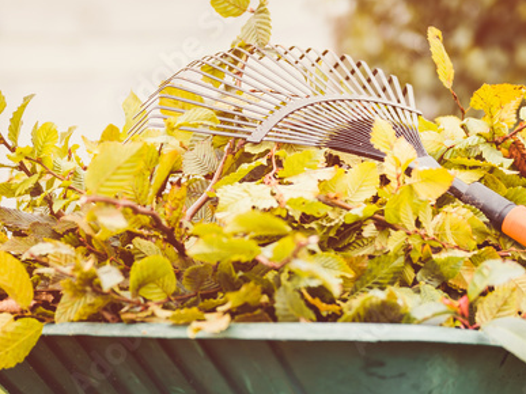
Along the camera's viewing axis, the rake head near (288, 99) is 1530 mm out.
